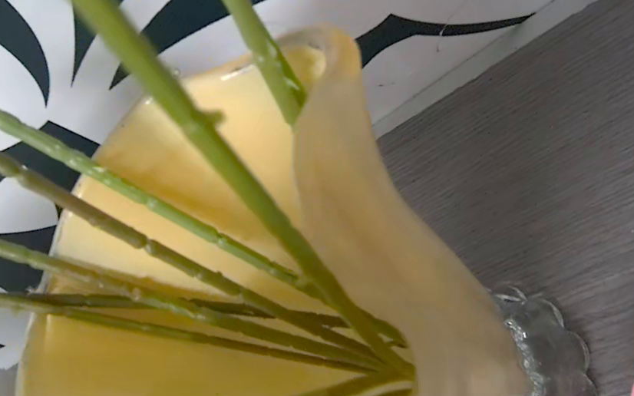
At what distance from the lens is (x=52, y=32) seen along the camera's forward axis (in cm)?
30.7

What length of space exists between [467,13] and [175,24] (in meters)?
0.193

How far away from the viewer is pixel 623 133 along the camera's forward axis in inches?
11.14

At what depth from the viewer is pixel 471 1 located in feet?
1.112

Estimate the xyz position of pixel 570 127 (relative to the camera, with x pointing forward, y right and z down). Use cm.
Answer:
(30.3, 14.9, -3.9)

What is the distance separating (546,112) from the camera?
1.032 feet

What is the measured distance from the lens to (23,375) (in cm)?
15.5

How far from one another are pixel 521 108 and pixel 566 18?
0.068 m

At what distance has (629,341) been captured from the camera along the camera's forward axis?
25.5 centimetres

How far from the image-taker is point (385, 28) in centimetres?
34.5

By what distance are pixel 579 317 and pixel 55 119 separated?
354 mm

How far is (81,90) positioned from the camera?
34.8 cm

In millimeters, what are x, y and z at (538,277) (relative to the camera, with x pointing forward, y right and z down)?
(290, 123, 41)

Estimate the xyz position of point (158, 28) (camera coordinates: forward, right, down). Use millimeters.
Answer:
(317, -99, -99)

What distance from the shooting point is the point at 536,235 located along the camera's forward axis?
29.9cm
